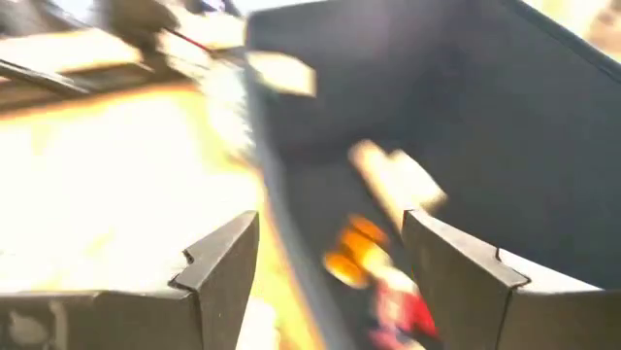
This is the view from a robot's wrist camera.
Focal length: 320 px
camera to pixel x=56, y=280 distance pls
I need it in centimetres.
36.1
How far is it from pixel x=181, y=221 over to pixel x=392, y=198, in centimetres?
26.9
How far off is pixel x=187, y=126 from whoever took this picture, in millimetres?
501
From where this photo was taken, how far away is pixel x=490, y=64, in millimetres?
320
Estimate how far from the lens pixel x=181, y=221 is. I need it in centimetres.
38.1
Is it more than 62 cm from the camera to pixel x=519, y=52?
no
